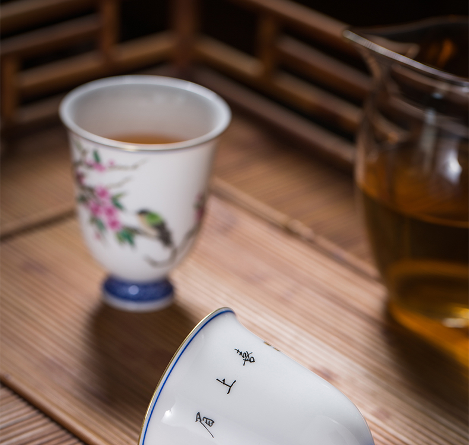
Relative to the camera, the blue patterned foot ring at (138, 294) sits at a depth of 36.6 centimetres.
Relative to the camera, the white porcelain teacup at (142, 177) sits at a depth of 33.9 centimetres.
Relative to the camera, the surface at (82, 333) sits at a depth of 35.4 centimetres.
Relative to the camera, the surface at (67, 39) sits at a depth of 47.2 centimetres.
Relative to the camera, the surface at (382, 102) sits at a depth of 35.5 centimetres.
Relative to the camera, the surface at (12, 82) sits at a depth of 45.6 centimetres.
